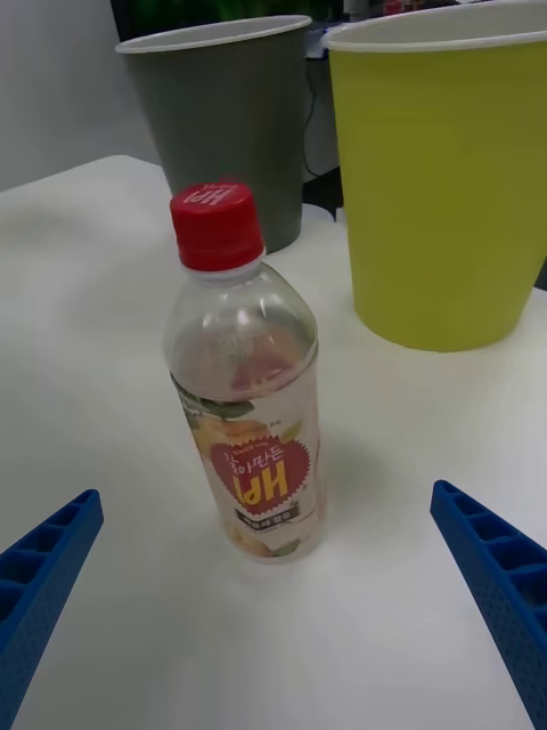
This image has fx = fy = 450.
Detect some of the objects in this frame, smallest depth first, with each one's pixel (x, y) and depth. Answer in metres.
1. plastic bottle: [242, 345], 0.173 m
2. yellow-green paper cup: [441, 115], 0.266 m
3. gray paper cup: [225, 100], 0.440 m

